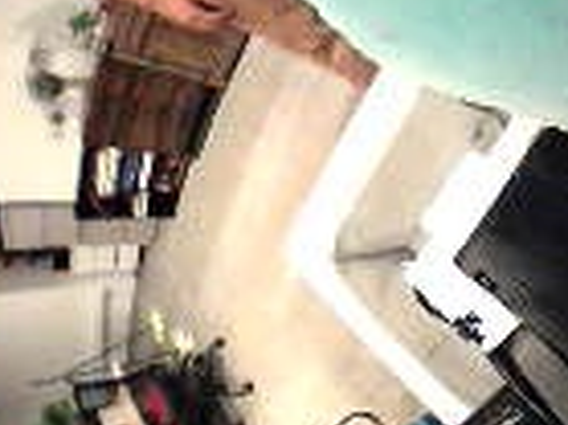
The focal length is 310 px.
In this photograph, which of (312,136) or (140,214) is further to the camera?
(140,214)

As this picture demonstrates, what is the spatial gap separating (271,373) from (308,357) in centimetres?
34.9

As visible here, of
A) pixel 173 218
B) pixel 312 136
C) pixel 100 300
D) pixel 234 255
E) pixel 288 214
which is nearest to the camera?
pixel 312 136

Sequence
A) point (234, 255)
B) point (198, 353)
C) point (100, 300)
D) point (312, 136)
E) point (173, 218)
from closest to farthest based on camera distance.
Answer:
1. point (312, 136)
2. point (234, 255)
3. point (198, 353)
4. point (173, 218)
5. point (100, 300)

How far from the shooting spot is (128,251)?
2.945 m

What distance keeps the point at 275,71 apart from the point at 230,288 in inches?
52.57

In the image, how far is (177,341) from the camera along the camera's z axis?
8.470 feet

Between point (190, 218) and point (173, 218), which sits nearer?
point (190, 218)

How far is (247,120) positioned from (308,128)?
52.2 cm

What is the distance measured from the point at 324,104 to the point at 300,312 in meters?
1.024

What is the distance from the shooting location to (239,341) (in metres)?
1.888

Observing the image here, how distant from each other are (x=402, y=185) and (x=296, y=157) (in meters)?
1.298

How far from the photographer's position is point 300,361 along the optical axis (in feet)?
4.903

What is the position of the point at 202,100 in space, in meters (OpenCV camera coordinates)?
(-0.561, -0.759, 2.026)

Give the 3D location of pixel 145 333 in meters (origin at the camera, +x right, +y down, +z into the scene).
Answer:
(-1.559, 1.287, 3.126)

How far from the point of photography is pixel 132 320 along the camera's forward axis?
3.461 meters

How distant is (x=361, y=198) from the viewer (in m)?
0.236

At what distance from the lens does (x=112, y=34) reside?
1.495 meters

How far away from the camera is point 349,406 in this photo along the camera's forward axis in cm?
126.6

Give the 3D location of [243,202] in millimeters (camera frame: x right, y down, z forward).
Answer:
(-247, -63, 1858)

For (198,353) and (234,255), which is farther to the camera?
(198,353)

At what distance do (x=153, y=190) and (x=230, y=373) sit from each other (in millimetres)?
1522

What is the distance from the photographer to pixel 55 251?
250.8 centimetres
